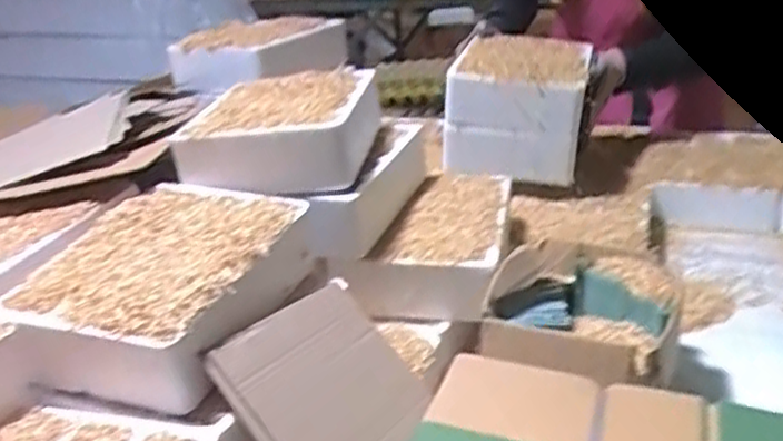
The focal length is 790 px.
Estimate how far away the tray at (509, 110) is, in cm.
116.4
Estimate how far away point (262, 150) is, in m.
0.864
